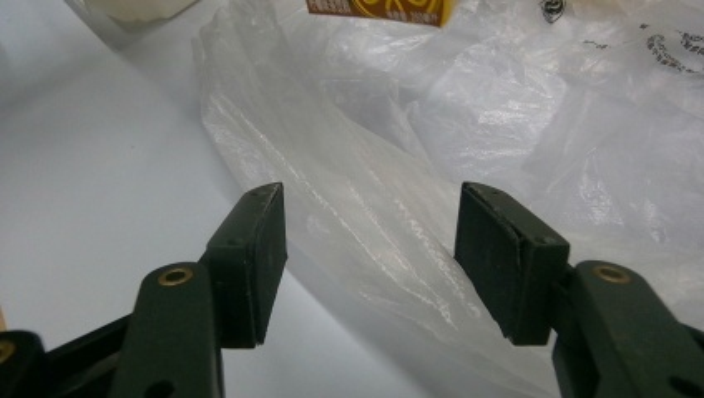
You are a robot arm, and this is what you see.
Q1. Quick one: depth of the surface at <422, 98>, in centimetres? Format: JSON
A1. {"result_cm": 19.9}

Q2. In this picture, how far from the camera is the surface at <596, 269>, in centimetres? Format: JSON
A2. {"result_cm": 6.8}

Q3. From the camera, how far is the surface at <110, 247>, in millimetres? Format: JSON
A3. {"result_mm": 195}

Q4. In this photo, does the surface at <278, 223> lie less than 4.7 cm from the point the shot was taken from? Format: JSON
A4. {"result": false}

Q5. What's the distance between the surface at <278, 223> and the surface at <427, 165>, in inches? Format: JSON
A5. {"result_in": 4.0}

